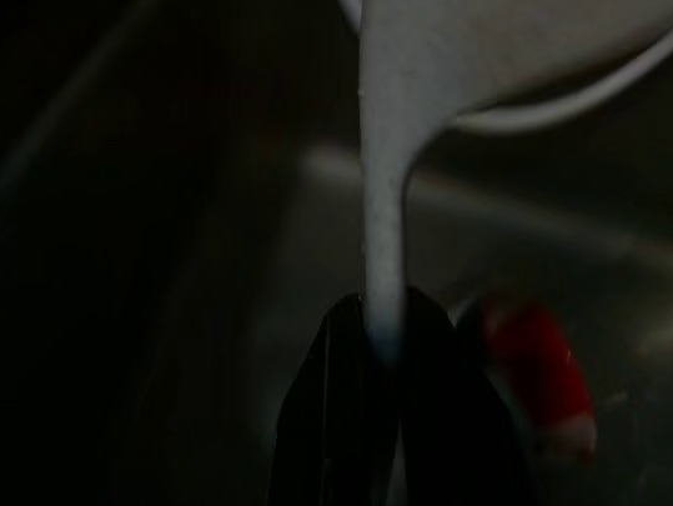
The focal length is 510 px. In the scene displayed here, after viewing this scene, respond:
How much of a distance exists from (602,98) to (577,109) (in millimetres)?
17

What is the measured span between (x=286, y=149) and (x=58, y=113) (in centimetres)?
22.4

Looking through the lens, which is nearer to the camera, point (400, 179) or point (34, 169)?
point (400, 179)

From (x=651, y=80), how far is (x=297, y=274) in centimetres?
27.2

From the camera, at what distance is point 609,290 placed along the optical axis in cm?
42.5

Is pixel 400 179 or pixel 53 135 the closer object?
pixel 400 179

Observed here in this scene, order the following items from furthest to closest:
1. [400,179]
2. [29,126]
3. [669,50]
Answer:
[669,50]
[29,126]
[400,179]

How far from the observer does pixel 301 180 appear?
0.402 metres

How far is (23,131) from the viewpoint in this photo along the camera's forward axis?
6.46 inches

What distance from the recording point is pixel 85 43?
0.186m

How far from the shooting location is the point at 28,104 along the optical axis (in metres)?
0.165

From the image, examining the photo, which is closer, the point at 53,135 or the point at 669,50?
the point at 53,135

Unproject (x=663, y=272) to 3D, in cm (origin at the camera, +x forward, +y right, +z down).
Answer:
(42.8, 27.9, 1.7)

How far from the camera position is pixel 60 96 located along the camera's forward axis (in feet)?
0.581

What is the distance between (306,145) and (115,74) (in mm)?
206

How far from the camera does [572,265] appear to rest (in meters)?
0.425

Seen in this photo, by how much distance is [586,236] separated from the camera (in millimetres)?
427

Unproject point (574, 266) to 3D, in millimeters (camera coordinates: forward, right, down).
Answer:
(426, 202, 11)

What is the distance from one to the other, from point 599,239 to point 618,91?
14.1 cm

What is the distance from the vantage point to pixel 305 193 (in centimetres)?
40.2

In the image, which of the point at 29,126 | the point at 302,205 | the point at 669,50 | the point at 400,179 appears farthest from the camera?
the point at 302,205

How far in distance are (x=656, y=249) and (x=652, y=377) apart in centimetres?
10.8

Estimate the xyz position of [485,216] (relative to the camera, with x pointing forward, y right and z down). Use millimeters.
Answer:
(418, 123, -31)
